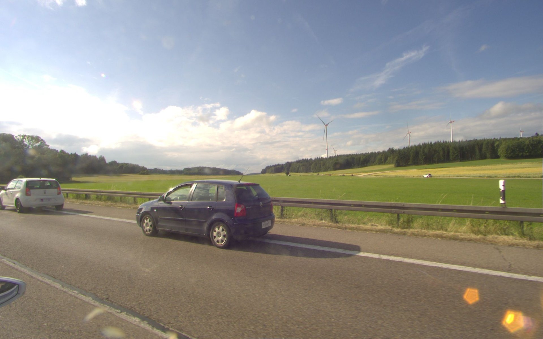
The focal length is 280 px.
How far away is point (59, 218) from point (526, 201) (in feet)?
142

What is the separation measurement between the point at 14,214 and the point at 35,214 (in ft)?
2.23

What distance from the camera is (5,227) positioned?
26.9 feet

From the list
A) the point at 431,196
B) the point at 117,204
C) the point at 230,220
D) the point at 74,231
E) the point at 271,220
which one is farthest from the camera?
the point at 431,196

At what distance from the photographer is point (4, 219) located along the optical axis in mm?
9869

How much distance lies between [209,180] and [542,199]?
4292cm

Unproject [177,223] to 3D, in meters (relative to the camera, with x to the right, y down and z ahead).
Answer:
(-2.24, 1.10, 6.59)

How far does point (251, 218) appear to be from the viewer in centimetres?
580

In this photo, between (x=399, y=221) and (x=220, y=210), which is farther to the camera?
(x=399, y=221)

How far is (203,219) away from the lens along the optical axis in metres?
6.11

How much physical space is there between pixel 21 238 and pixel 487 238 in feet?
37.2

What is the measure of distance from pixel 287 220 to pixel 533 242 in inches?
244

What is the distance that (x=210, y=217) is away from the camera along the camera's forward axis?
6.02m

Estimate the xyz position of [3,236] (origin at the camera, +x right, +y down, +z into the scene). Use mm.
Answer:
(-6832, 1502, 7080)

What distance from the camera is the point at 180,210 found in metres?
6.49

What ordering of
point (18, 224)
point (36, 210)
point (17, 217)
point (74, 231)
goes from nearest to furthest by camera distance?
point (74, 231) < point (18, 224) < point (17, 217) < point (36, 210)

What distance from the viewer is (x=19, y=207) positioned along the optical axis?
12.0 metres

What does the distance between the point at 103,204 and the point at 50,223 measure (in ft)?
21.1

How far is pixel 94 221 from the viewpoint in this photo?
952 cm

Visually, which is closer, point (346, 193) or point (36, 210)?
point (36, 210)

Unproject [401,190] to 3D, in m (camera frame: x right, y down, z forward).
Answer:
(26.51, 3.06, 56.89)

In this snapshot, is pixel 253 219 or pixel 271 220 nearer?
pixel 253 219

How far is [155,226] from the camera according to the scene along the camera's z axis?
7018 mm
